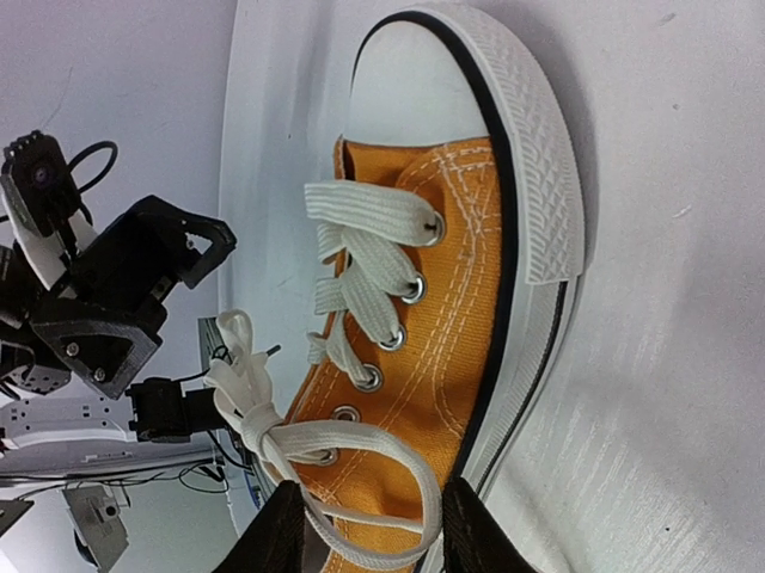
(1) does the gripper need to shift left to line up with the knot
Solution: Yes.
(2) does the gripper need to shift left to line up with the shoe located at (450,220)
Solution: No.
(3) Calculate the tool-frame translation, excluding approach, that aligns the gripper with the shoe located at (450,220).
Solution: 1.7 cm right, 5.8 cm up.
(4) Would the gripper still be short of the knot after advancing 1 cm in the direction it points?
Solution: Yes.
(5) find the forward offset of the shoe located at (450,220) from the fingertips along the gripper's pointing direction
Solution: About 3.6 cm.
